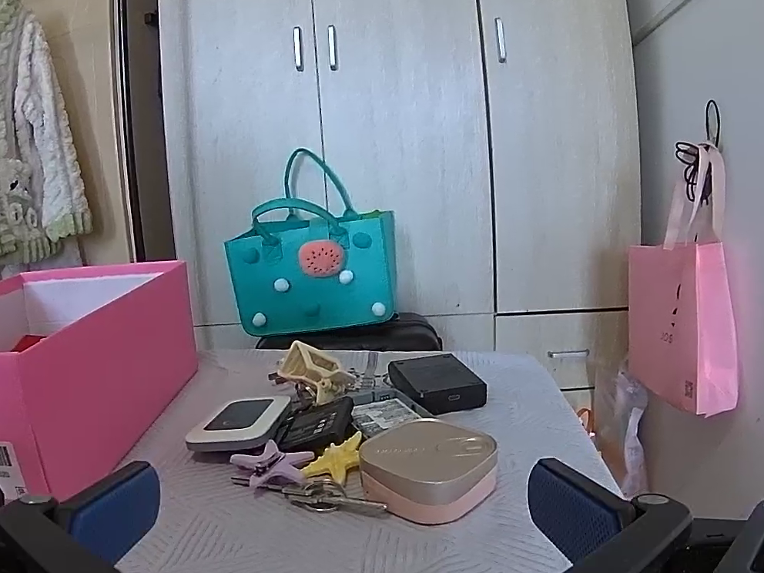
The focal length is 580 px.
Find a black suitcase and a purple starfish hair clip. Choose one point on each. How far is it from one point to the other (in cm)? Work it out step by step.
Black suitcase: at (407, 333), depth ≈ 110.3 cm
Purple starfish hair clip: at (274, 464), depth ≈ 35.7 cm
Gap across the image ≈ 19.2 cm
Depth gap = 110.3 - 35.7 = 74.6 cm
Straight-line distance = √(gap across the image² + depth gap²) = √(19.2² + 74.6²) = 77.0 cm
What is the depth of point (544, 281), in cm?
122.7
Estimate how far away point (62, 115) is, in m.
1.200
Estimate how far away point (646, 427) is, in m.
1.156
